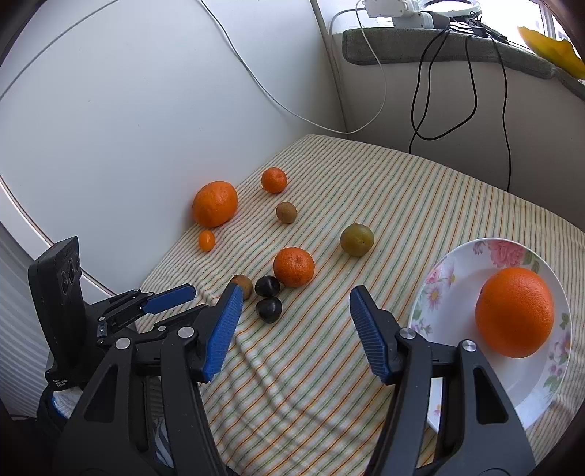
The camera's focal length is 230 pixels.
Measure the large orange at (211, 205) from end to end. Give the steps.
True size ≈ 7.2 cm
Edges: (192, 216), (236, 191)
Apparent size = √((236 - 192)² + (216 - 191)²) = 51 px
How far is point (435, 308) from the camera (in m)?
0.138
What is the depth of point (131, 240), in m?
0.272
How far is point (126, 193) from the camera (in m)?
0.245
